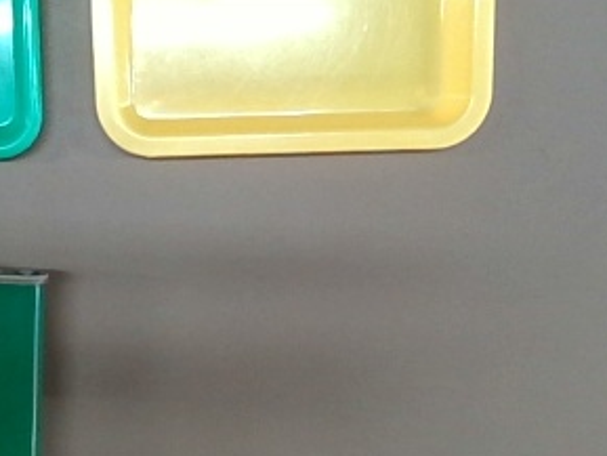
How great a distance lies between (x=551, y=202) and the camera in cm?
61.4

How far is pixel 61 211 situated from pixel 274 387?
0.658ft

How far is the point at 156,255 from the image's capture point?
57.1cm

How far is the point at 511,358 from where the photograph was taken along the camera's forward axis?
2.053ft

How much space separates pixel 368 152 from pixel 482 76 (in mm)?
89

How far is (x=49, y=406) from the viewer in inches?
22.54

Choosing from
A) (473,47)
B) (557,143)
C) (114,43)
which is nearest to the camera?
(114,43)

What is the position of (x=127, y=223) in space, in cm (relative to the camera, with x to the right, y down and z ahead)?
(-12.5, -0.3, 56.5)

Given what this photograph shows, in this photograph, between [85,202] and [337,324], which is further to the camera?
[337,324]

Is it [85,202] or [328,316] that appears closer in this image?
[85,202]

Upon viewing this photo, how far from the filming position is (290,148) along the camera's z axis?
55.6cm

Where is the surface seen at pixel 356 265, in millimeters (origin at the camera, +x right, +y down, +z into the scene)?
(35, 27, 597)

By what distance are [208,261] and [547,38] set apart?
0.922ft

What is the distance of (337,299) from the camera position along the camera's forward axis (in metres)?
0.598

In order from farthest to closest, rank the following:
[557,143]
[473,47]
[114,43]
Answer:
[557,143], [473,47], [114,43]

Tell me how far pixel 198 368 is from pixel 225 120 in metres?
0.180

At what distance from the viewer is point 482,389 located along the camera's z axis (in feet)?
2.052

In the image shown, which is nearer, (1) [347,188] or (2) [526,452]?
(1) [347,188]

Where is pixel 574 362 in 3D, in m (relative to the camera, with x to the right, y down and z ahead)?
(0.196, 0.099, 0.634)

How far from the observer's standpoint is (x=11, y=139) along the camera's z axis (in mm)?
526

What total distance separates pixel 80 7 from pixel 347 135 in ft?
0.661

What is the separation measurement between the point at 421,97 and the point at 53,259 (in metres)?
0.283

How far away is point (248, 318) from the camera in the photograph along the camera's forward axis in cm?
58.9
